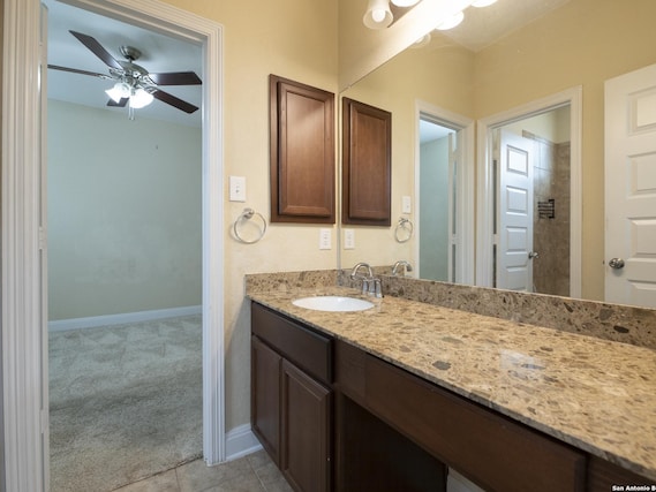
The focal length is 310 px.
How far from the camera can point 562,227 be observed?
94 centimetres

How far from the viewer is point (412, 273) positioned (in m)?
1.51

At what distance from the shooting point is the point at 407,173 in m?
1.58

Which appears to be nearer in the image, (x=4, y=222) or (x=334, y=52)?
(x=4, y=222)

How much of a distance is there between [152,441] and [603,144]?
2309mm

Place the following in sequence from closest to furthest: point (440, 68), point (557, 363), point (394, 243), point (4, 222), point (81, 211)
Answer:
1. point (557, 363)
2. point (4, 222)
3. point (440, 68)
4. point (394, 243)
5. point (81, 211)

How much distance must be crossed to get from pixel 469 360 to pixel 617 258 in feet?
1.81

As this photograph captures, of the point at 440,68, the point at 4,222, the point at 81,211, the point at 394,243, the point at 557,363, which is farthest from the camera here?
the point at 81,211

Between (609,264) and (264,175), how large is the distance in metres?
1.44

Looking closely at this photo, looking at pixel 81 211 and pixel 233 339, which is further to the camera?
pixel 81 211

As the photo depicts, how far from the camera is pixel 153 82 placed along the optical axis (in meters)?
2.62

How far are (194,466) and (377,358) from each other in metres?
1.27

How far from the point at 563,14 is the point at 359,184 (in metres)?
1.09

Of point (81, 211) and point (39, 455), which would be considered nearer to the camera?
point (39, 455)

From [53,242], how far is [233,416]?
334 centimetres

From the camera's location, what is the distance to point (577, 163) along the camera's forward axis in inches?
35.2

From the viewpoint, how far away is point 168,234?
4182 millimetres

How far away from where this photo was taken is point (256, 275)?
160cm

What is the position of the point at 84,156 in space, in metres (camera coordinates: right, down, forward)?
(-2.78, -1.03, 3.66)

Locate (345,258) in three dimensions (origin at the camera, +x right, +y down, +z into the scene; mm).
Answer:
(107, 75, 1834)

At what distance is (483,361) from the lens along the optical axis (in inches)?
27.3

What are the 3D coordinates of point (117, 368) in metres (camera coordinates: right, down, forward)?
(-1.71, 0.99, 2.59)

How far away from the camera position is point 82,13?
208 cm
